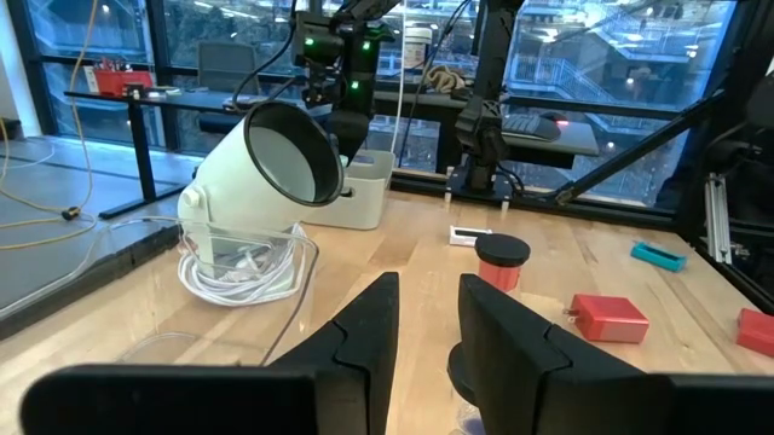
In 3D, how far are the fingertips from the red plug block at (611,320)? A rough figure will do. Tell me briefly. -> About 34 centimetres.
